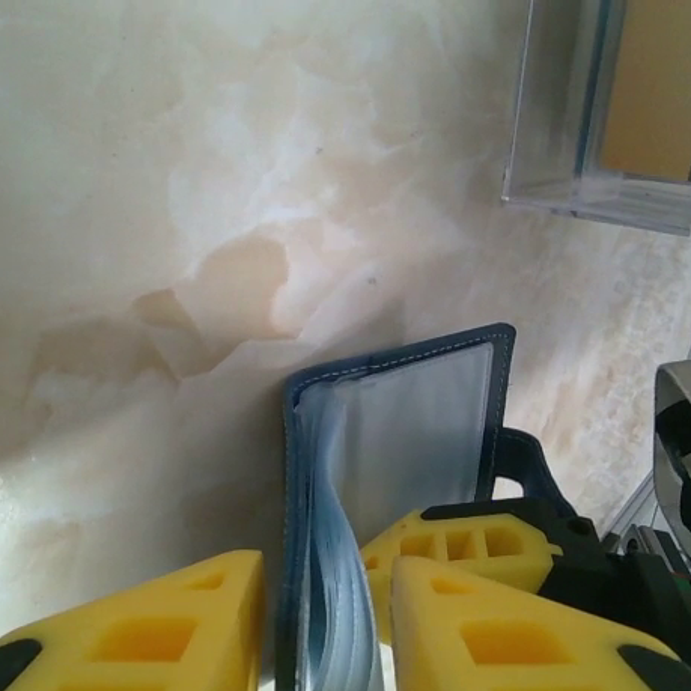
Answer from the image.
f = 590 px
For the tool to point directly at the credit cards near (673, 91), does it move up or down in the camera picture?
Go up to aim at the credit cards near (673, 91).
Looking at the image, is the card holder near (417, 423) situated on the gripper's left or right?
Right, I think.
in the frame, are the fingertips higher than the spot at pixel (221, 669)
Yes.
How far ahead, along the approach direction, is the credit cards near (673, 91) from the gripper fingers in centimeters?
10.9 centimeters.
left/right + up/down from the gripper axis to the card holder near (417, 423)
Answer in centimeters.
In the gripper frame, pointing the fingers straight at the card holder near (417, 423) calls for a shift of 2.7 centimeters to the right and 2.3 centimeters down.
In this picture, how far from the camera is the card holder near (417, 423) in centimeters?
Looks like 18.0 centimeters.
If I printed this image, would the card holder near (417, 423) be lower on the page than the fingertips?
No.
